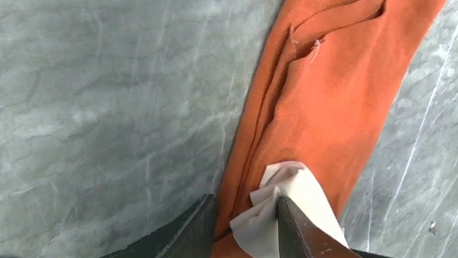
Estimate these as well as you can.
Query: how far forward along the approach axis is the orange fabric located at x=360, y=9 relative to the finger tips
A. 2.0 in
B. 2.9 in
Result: B.
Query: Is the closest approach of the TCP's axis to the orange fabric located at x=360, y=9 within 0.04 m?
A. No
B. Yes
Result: A.
